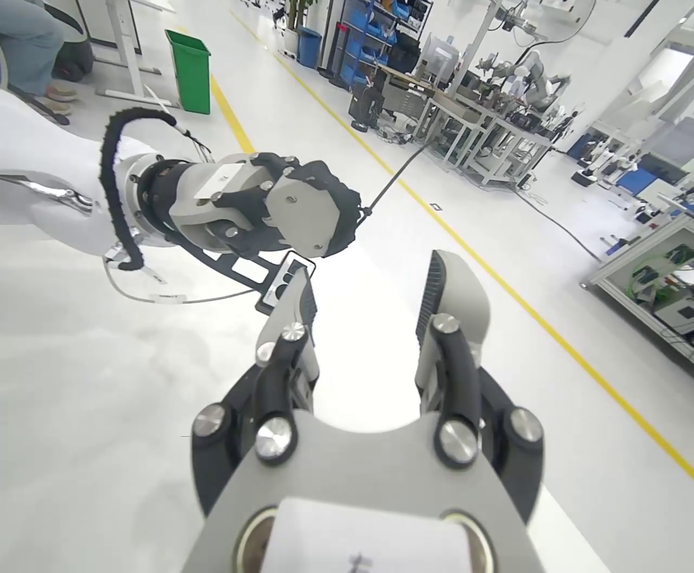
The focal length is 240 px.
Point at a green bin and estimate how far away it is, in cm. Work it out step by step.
Position in the image: (191, 71)
Endpoints: (175, 74), (209, 67)
Apparent size = √((209 - 175)² + (74 - 67)²) = 35 px
Real size ≈ 26.4 cm
Depth = focal length · real size / apparent size = 240 · 26.4 / 35 = 181.0 cm
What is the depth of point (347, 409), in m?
0.365
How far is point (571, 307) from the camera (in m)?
2.227
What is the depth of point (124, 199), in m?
0.176
